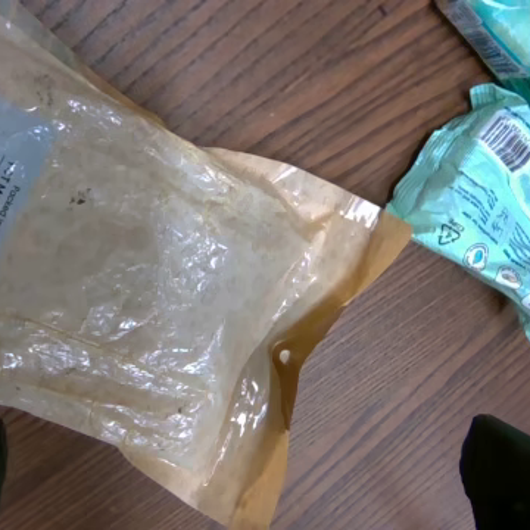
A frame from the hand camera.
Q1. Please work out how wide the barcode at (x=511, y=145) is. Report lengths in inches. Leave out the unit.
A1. 0.6

